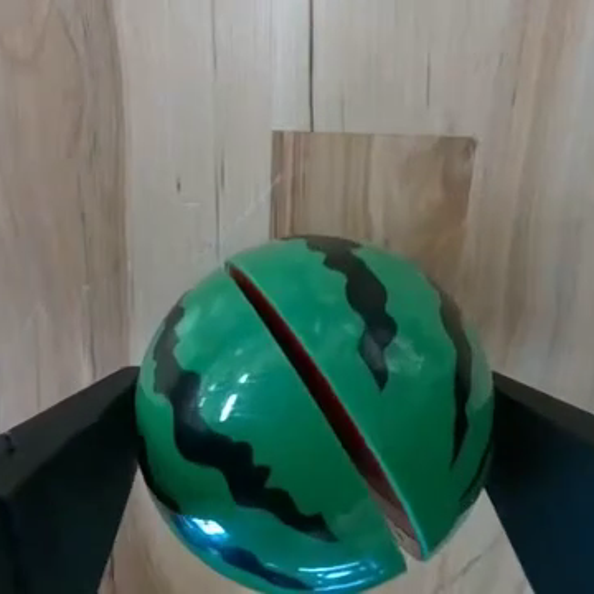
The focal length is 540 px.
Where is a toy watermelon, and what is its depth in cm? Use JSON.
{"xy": [315, 411], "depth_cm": 7.8}
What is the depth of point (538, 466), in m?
0.082
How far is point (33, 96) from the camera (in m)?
0.110
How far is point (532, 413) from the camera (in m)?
0.084
